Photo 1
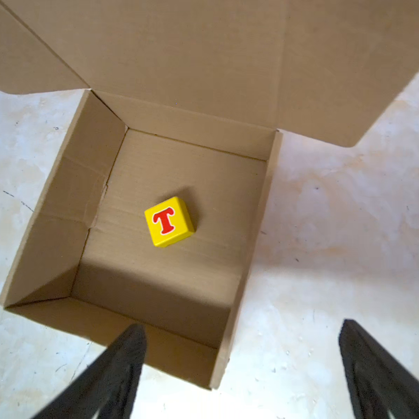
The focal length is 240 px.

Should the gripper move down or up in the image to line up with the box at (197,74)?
up
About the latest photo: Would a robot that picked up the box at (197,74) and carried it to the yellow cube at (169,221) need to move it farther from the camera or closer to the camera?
farther
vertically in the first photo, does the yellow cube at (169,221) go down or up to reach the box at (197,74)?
up
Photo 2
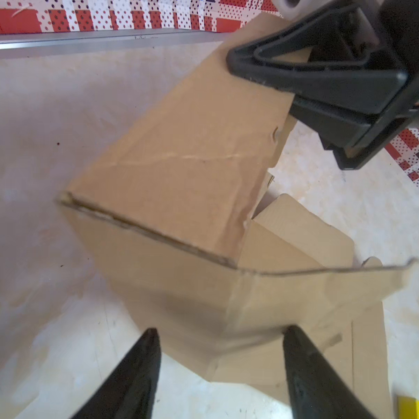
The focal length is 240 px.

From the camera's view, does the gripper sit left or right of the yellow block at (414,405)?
left
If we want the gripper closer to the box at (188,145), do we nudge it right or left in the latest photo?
left
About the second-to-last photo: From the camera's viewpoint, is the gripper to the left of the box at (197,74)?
nope
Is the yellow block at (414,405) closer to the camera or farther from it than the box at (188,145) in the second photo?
farther
